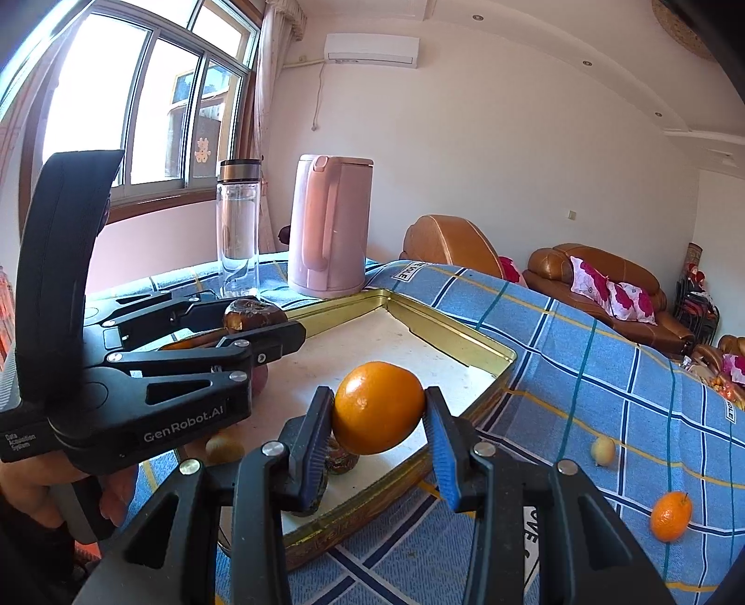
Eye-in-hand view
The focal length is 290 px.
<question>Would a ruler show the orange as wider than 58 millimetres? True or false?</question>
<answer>False.</answer>
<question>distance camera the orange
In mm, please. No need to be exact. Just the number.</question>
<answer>101</answer>
